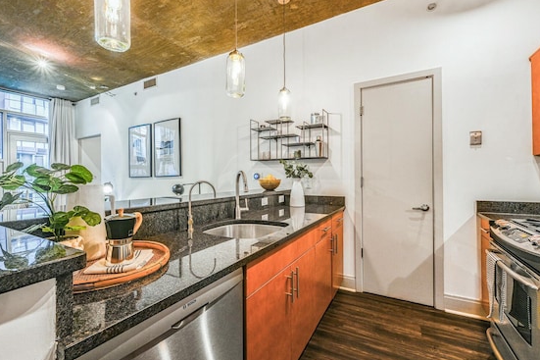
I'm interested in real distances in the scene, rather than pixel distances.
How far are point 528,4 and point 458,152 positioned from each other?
1224 mm

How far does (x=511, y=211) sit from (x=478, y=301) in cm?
79

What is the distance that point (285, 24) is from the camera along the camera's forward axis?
3009mm

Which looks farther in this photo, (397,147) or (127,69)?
(127,69)

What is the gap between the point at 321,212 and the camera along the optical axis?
2.40 metres

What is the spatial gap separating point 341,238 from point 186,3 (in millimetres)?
2867

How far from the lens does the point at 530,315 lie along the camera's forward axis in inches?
55.5

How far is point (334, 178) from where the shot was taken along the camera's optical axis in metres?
2.93

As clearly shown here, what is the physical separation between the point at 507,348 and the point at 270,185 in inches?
82.8

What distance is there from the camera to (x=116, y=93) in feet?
16.4

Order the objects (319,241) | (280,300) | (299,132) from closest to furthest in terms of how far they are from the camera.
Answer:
(280,300)
(319,241)
(299,132)

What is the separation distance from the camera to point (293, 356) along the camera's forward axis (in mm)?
1594

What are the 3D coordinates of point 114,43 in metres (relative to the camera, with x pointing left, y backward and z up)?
(0.71, -1.15, 0.62)

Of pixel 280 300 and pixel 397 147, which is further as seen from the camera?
pixel 397 147

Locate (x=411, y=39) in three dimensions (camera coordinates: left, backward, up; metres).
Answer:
(-1.33, -2.58, 1.34)

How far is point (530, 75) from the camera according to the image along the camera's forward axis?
2171 millimetres

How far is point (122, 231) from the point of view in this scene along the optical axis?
875mm

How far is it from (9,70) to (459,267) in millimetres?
6609

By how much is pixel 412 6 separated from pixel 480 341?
9.42 feet

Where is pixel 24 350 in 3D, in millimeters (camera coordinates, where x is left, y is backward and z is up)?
(480, -488, -332)

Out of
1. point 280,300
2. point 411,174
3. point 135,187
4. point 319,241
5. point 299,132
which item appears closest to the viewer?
point 280,300

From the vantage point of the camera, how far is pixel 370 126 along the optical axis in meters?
2.74
